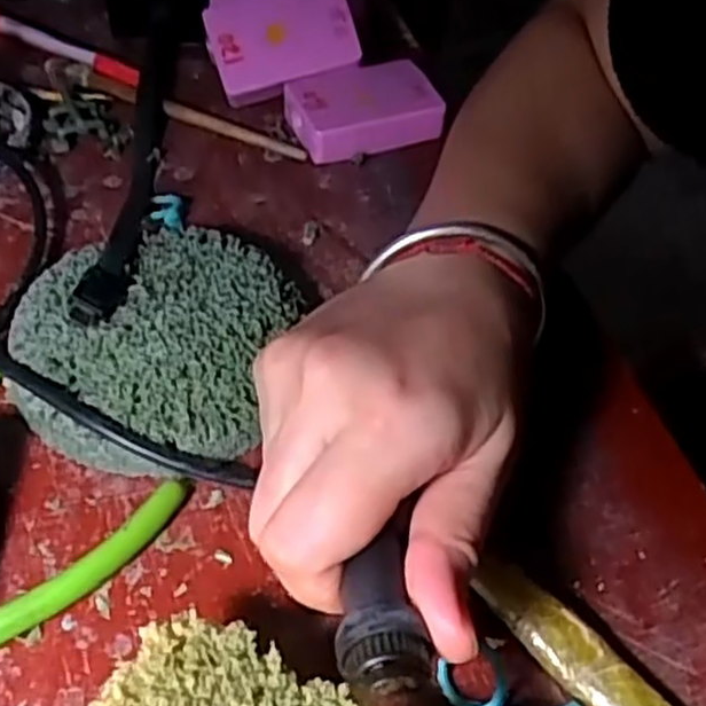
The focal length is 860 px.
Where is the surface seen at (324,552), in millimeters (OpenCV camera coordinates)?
(-7, 49, 211)

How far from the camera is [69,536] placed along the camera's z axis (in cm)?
28.0

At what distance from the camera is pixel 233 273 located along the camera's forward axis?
0.329 m

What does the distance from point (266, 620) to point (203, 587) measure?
2.3cm

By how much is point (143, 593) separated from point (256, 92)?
257mm

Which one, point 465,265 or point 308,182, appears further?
point 308,182

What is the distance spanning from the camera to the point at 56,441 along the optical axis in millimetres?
294

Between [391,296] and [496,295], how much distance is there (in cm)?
3.3

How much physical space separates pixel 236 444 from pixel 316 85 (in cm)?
20.2

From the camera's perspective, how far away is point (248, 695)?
21.1cm

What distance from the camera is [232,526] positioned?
28.5 cm

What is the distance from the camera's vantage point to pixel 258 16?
1.391 ft

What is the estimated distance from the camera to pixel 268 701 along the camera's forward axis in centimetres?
21.1

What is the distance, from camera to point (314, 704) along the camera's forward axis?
0.212 metres

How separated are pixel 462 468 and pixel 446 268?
7.2 cm

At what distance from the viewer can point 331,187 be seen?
1.322ft

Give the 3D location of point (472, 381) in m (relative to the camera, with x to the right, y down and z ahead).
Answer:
(0.033, 0.008, 0.233)

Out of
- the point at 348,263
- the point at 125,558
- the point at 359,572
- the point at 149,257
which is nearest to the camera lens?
the point at 359,572

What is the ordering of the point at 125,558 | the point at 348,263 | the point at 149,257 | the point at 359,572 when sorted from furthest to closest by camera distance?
1. the point at 348,263
2. the point at 149,257
3. the point at 125,558
4. the point at 359,572

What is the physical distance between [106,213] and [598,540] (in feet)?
0.808

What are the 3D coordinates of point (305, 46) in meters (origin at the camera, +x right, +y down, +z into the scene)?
(-0.023, -0.147, 0.419)

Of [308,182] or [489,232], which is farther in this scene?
[308,182]

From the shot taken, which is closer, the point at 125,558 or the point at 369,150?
the point at 125,558
